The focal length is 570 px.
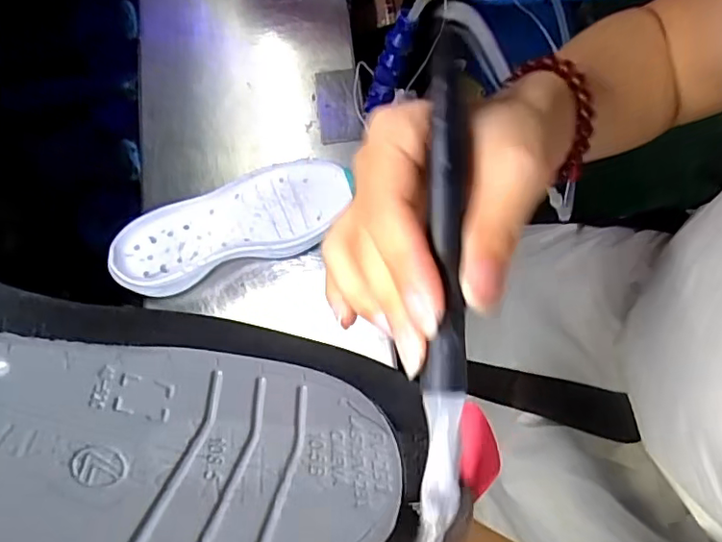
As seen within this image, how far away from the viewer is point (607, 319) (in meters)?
0.394

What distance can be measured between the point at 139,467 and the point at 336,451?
2.55 inches

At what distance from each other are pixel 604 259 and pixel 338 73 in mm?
350

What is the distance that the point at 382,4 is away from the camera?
2.534 ft

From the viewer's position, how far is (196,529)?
160mm

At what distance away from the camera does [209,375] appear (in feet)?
0.673

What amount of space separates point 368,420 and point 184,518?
0.249ft

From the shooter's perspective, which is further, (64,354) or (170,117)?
(170,117)

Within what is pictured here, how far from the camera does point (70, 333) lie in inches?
7.40

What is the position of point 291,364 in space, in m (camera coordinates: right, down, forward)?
(-0.026, 0.036, 0.221)

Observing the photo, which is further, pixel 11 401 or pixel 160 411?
pixel 160 411

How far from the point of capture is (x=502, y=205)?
0.182 metres

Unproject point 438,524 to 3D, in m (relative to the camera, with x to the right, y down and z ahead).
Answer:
(0.022, 0.070, 0.155)

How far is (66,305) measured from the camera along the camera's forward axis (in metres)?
0.187

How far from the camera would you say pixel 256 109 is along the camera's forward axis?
24.22 inches

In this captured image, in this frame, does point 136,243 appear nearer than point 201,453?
No

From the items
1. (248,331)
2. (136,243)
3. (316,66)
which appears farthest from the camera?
(316,66)

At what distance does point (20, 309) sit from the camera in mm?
181

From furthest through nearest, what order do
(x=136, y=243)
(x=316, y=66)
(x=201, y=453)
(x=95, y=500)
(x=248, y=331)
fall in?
(x=316, y=66) > (x=136, y=243) > (x=248, y=331) > (x=201, y=453) > (x=95, y=500)

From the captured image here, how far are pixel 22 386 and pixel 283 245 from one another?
386mm

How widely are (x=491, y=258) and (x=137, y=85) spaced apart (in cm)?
60.1

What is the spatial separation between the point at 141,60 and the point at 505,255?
60.4 centimetres

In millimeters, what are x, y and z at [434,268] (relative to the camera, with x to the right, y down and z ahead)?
(22, -1, 171)
